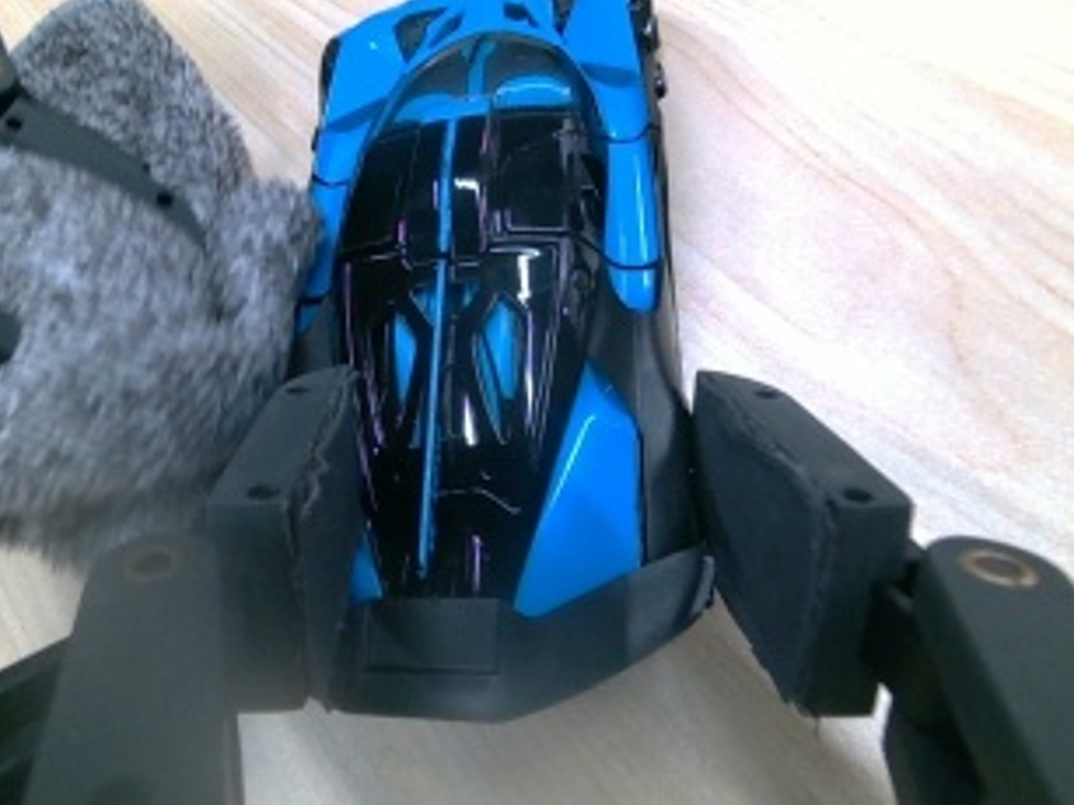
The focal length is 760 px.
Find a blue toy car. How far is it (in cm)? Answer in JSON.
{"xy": [491, 288], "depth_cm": 11.2}
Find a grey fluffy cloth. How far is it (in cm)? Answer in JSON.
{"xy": [89, 435], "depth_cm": 10.7}
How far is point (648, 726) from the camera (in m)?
0.11
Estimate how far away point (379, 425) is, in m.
0.11
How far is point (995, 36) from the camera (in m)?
0.14
